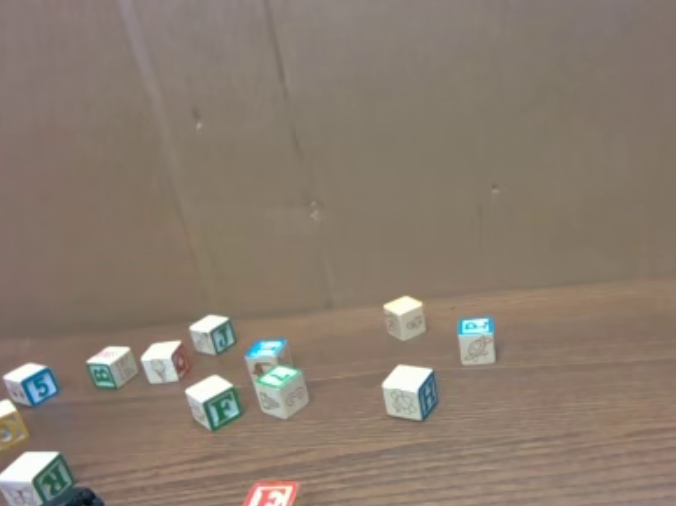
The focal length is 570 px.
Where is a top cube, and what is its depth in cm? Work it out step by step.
Location: (405, 324)
Opposite edges: (402, 298), (407, 340)
Span in pixels = sqrt((407 - 402)^2 + (340 - 298)^2) = 42 px
True span ≈ 4.1 cm
Depth = focal length * true span / span in pixels = 570 * 4.1 / 42 = 55.6 cm
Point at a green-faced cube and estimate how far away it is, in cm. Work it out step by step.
Location: (211, 394)
Opposite edges: (201, 380), (226, 424)
Span in pixels = sqrt((226 - 201)^2 + (424 - 380)^2) = 51 px
True span ≈ 4.2 cm
Depth = focal length * true span / span in pixels = 570 * 4.2 / 51 = 46.9 cm
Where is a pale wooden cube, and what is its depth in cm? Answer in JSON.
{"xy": [35, 478], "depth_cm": 39.0}
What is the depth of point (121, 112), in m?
0.579
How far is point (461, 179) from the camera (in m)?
0.573
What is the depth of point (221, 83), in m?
0.556
